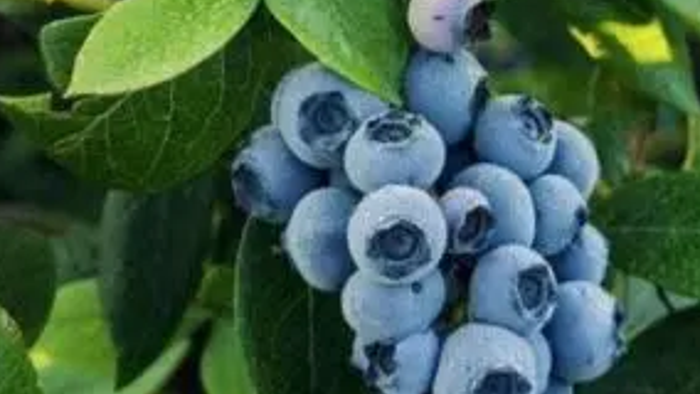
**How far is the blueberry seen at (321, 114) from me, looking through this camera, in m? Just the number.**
0.485

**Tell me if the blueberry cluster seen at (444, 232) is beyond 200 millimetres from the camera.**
yes

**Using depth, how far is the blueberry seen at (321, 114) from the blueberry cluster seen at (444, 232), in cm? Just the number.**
2.7

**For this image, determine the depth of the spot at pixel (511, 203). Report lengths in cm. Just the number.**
48.3

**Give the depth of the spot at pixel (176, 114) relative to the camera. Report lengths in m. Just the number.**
0.502

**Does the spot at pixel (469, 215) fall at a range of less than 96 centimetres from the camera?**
yes

